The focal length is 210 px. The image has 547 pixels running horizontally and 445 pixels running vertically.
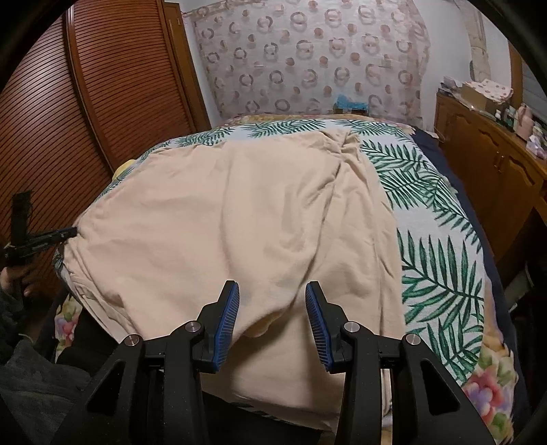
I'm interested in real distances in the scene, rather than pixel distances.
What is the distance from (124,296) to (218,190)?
16.1 centimetres

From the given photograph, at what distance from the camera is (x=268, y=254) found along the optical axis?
0.163 meters

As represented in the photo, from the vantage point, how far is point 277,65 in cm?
158.6

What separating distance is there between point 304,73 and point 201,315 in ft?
7.176

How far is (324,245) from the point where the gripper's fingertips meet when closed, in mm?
61

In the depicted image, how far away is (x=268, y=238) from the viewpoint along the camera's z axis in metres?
0.176

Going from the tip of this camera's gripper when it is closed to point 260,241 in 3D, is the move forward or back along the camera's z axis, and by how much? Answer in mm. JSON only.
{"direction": "forward", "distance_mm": 46}

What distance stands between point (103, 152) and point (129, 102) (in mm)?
310

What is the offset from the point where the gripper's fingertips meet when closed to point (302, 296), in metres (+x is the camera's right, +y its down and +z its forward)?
(0.019, 0.006, 0.015)

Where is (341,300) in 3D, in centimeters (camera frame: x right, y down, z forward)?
(4.6, 4.5, 13.6)

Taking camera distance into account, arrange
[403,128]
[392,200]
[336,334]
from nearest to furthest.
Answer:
[336,334] → [392,200] → [403,128]

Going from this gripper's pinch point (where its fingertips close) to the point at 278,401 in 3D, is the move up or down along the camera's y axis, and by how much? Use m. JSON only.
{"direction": "down", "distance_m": 0.065}

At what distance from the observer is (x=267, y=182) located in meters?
0.234

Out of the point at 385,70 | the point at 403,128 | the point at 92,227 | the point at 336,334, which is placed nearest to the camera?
the point at 336,334

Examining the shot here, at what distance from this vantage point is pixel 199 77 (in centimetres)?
174.4

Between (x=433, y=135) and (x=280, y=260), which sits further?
(x=433, y=135)

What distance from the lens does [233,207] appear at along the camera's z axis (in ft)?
0.692

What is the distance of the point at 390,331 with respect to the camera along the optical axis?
4.33 inches

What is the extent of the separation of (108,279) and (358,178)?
30.0 cm

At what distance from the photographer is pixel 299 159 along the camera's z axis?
26.0 centimetres

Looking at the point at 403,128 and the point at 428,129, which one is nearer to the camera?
the point at 403,128

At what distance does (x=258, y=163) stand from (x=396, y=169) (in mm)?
187

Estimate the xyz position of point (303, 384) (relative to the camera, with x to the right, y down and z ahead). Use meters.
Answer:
(0.018, 0.089, 0.104)

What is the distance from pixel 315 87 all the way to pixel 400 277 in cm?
211.7

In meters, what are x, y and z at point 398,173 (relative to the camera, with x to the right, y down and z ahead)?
(0.163, -0.079, 0.237)

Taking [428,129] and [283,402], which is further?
[428,129]

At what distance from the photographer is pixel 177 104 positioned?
1109 millimetres
